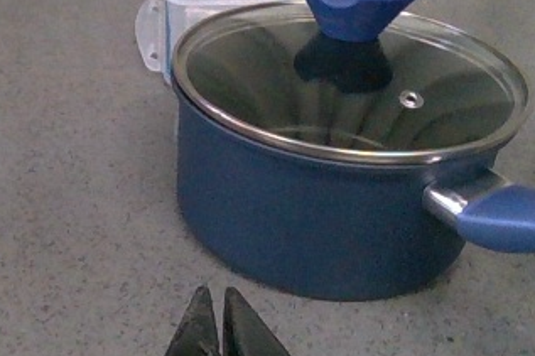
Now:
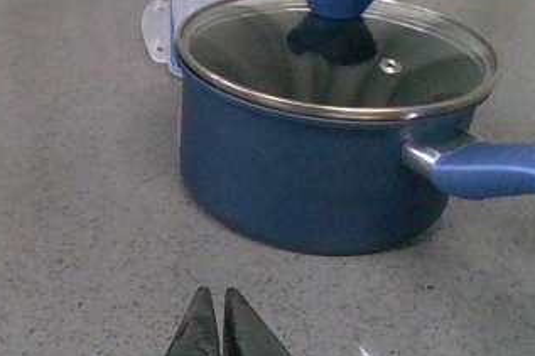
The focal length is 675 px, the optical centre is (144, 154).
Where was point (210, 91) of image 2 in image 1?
[210, 125]
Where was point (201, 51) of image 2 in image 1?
[200, 71]
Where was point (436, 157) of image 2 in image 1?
[461, 205]
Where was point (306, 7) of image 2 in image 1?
[314, 22]
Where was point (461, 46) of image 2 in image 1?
[485, 67]
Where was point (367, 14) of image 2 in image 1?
[382, 33]
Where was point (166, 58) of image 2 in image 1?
[161, 66]
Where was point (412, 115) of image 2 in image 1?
[436, 158]
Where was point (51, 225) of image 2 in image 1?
[36, 264]
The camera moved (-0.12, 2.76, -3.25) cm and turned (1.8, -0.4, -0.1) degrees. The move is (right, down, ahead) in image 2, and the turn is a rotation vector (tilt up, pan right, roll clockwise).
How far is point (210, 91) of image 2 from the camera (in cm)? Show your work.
Match in image 1: (210, 125)
Lens distortion: small
Without the rotation = (210, 125) rotated by (-1.8, 0.4, 0.1) degrees = (215, 146)
Parallax in y = 146 - 91 = 55 px
Pixels from centre = 146 - 154 = -8 px
Depth = (focal length * move down - pixels from centre * move ahead) / parallax = (675 * 2.76 - (-8) * (-3.25)) / 55 = (1863 - 26) / 55 = 1837 / 55 = 33.4 cm
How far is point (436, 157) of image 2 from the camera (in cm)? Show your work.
Match in image 1: (461, 205)
Lens distortion: small
Without the rotation = (461, 205) rotated by (-1.8, 0.4, 0.1) degrees = (468, 227)
Parallax in y = 227 - 157 = 70 px
Pixels from centre = 227 - 154 = 73 px
Depth = (focal length * move down - pixels from centre * move ahead) / parallax = (675 * 2.76 - 73 * (-3.25)) / 70 = (1863 - (-237.25)) / 70 = 2100.25 / 70 = 30.0 cm
